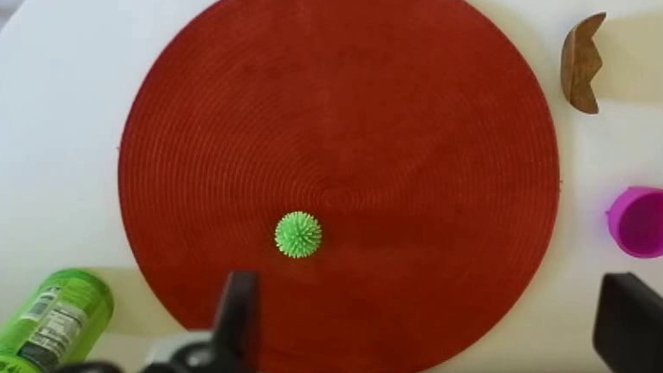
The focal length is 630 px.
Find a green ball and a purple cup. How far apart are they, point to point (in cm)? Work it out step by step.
Green ball: pixel (298, 235), depth: about 51.4 cm
Purple cup: pixel (650, 222), depth: about 52.5 cm
Gap across the image: about 29.3 cm
Depth gap = 52.5 - 51.4 = 1.1 cm
Distance = sqrt(gap across the image^2 + depth gap^2) = sqrt(29.3^2 + 1.1^2) = 29.3 cm
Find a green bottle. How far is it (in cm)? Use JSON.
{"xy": [36, 335], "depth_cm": 46.4}
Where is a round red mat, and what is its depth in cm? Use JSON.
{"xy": [345, 86], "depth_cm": 50.9}
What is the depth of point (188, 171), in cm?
53.6
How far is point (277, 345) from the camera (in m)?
0.586
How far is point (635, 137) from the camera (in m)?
0.521
